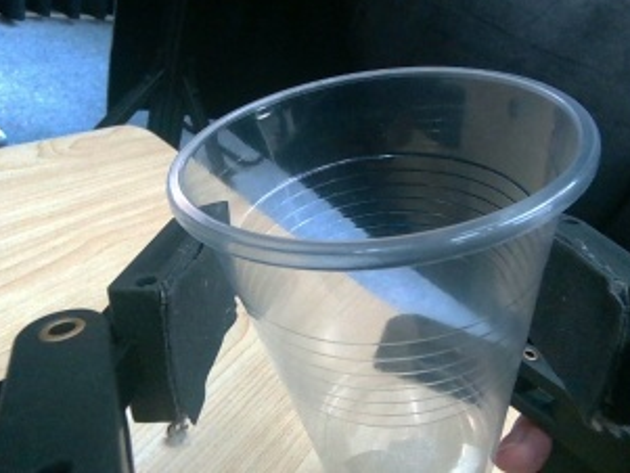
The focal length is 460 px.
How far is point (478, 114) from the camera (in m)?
0.101
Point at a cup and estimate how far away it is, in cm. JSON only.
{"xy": [396, 176], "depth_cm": 12.9}
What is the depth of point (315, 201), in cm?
12.7
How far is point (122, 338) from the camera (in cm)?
7.2
